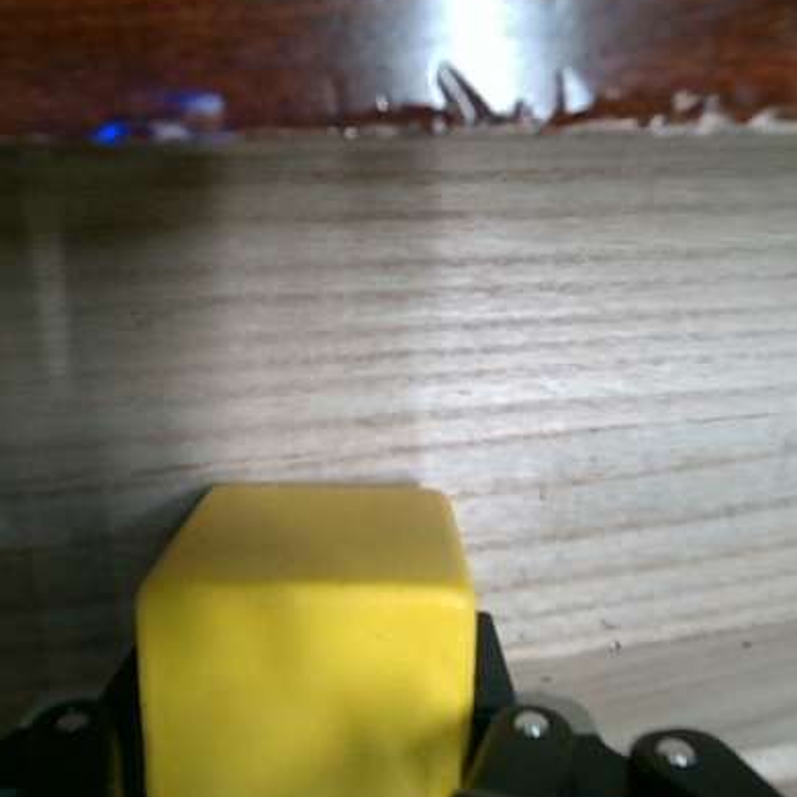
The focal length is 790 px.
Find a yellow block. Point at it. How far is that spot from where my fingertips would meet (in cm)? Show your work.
Where the fingertips would meet: at (328, 654), depth: about 16.4 cm
Yellow block: at (305, 638), depth: about 11.6 cm
Forward = object depth - fingertip depth = 11.6 - 16.4 = -4.8 cm
Right of the fingertips: about 0.0 cm
Down from the fingertips: about -2.0 cm
Straight-line distance = sqrt(forward^2 + right^2 + down^2) = sqrt((-4.8)^2 + 0.0^2 + (-2.0)^2) = 5.2 cm
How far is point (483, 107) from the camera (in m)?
0.071
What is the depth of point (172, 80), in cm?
6.6
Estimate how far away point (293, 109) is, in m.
0.068
